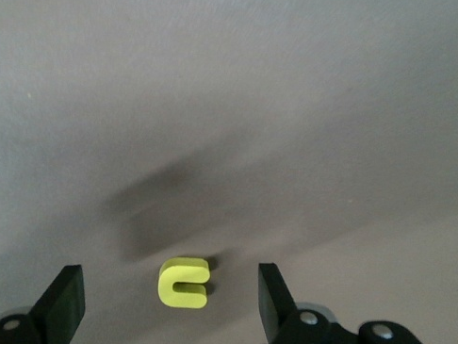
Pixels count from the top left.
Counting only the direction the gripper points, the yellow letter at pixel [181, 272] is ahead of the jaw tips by 0.8 cm.
